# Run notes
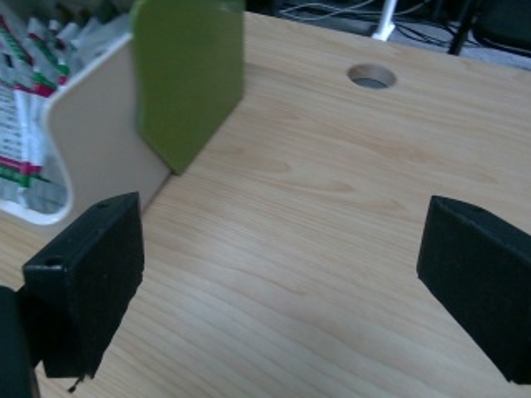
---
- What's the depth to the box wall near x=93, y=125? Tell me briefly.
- 169 millimetres or so.
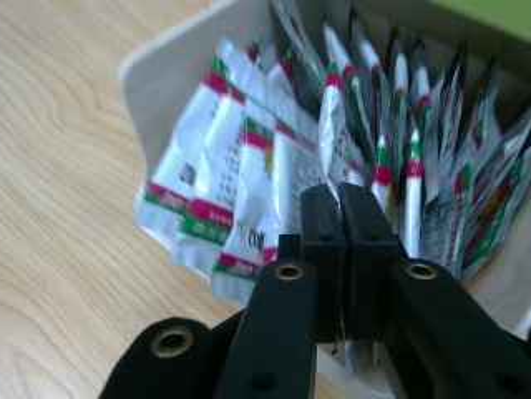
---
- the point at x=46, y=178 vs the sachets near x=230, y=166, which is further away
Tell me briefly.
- The point at x=46, y=178.
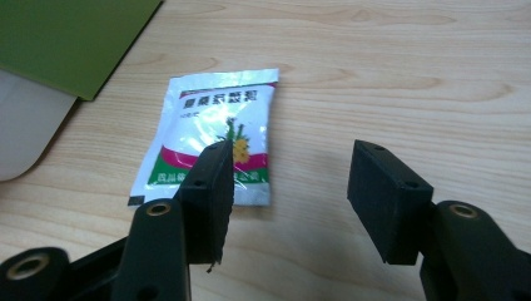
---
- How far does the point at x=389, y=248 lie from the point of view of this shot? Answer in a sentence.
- I'd say 72 millimetres.
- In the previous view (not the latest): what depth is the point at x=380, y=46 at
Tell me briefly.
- 174 millimetres or so.
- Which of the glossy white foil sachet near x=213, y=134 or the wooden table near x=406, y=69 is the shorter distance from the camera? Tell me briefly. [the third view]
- The glossy white foil sachet.
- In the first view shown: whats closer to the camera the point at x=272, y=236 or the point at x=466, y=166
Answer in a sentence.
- The point at x=272, y=236 is closest.
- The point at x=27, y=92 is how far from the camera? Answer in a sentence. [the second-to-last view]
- It's roughly 286 millimetres from the lens.
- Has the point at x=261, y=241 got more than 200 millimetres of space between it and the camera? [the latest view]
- No.
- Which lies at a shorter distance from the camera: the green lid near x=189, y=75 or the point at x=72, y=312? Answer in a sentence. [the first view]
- The point at x=72, y=312 sits closer.
